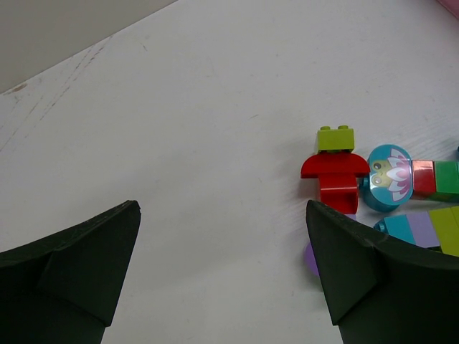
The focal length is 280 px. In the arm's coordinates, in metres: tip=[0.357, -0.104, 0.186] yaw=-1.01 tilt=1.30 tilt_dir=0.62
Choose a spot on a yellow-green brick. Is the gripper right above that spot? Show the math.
Yellow-green brick: at (443, 218)
Where the gripper would land: (263, 251)
Gap right in the image ≈ 0.167 m
Gap up in the image ≈ 0.017 m
Image right, in the arm's axes = (cos(yaw), sin(yaw)) = (cos(-1.01), sin(-1.01)) = (0.532, -0.847)
Image up, in the arm's axes = (-sin(yaw), cos(yaw)) = (0.847, 0.532)
Move = gap right * image right + gap up * image up = 0.167 * (0.532, -0.847) + 0.017 * (0.847, 0.532) = (0.103, -0.132) m
Goal = tip + move = (0.357, -0.104) + (0.103, -0.132) = (0.460, -0.236) m
Distance to move = sqrt(0.103^2 + (-0.132)^2) = 0.167 m
Lined up (within 0.02 m)? 0.167 >= 0.02, so no
